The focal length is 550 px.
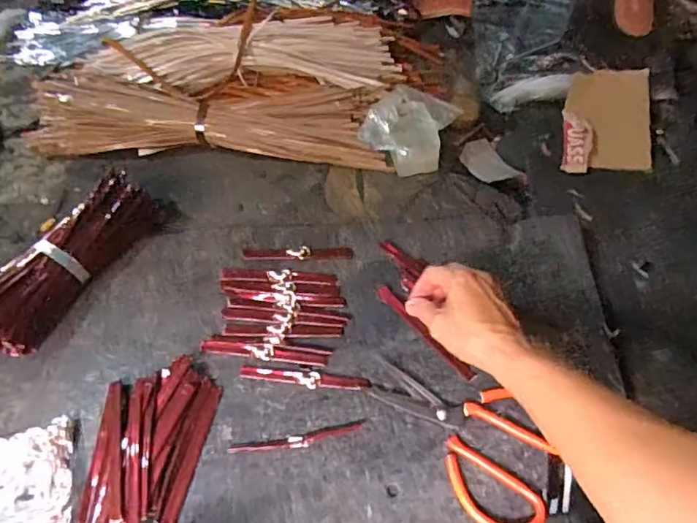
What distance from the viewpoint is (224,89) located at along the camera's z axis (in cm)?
83.9

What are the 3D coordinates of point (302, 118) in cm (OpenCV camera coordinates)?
(-7.0, -21.6, 83.3)

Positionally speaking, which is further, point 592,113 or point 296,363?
point 592,113

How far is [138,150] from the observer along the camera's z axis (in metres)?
0.830

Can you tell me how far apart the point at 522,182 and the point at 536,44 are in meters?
0.221

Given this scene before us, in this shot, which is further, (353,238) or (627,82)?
(627,82)

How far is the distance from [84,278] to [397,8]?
2.211 ft

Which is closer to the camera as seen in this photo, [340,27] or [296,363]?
[296,363]

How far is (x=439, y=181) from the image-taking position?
2.514 feet

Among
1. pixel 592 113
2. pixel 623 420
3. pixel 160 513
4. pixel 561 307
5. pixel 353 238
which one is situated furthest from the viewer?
pixel 592 113

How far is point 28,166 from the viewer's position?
2.705 feet

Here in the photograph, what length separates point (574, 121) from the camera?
2.562 ft

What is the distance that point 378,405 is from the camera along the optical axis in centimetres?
58.8

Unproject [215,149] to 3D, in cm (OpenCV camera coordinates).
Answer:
(-19.5, -16.5, 81.0)

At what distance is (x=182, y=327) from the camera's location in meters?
0.640

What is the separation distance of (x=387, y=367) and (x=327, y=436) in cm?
9.9

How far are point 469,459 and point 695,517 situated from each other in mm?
268

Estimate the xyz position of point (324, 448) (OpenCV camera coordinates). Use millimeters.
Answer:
(-24, 192, 567)

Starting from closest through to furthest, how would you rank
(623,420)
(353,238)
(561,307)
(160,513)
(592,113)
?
1. (623,420)
2. (160,513)
3. (561,307)
4. (353,238)
5. (592,113)

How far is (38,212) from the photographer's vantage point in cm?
77.6

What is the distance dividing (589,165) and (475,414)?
0.404 meters

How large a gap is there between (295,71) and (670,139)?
1.815 feet

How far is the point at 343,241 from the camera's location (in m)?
0.692
